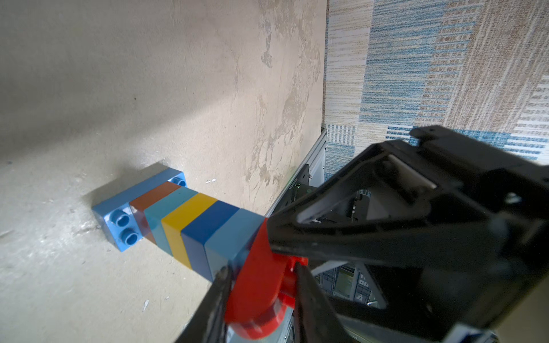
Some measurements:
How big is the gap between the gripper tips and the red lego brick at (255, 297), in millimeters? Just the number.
15
